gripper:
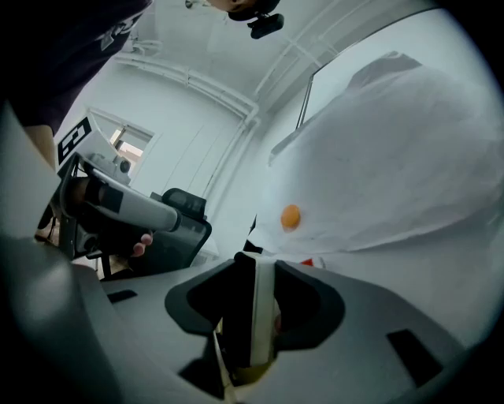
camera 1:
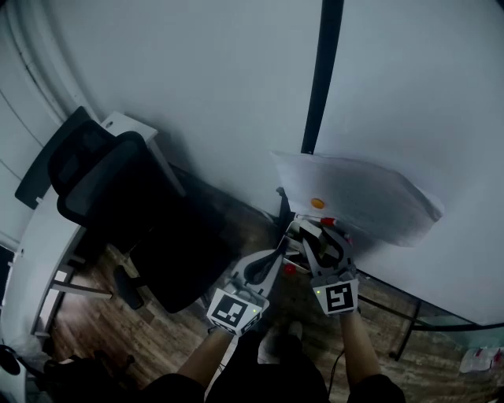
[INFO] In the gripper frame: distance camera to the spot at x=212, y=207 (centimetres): 167
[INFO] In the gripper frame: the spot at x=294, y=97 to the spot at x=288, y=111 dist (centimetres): 50
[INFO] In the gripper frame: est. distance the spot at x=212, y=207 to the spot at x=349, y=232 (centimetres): 173
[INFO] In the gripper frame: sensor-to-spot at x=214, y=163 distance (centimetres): 173
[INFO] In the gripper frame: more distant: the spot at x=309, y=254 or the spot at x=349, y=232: spot at x=309, y=254
